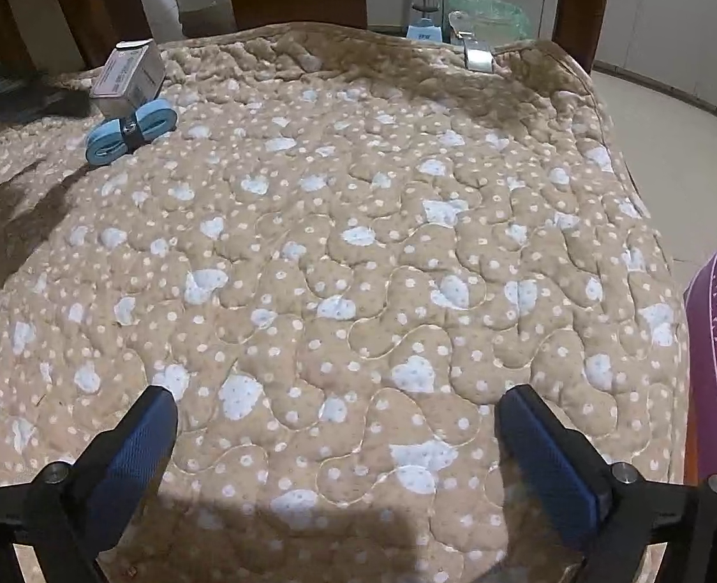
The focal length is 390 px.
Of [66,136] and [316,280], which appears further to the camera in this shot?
[66,136]

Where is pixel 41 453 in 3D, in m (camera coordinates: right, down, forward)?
(-0.111, 0.060, 0.096)

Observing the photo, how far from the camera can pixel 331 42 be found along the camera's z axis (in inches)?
8.50

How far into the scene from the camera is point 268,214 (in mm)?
154

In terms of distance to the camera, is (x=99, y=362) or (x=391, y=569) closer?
(x=391, y=569)

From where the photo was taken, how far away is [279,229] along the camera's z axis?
148mm

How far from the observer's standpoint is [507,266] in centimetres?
13.2

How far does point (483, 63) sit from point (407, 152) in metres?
0.125

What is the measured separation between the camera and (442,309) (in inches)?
4.93

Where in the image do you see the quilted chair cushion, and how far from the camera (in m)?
(319, 244), 0.142 m

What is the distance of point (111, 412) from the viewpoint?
108 mm

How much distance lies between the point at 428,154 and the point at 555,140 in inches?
2.90

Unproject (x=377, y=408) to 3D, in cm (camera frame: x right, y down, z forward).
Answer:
(0.6, 3.3, 10.8)

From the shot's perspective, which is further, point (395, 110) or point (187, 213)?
point (395, 110)

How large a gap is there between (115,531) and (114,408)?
0.181ft

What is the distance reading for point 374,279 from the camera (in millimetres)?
133

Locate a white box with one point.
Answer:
(129,78)

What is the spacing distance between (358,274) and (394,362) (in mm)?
35

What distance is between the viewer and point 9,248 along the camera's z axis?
15.4cm
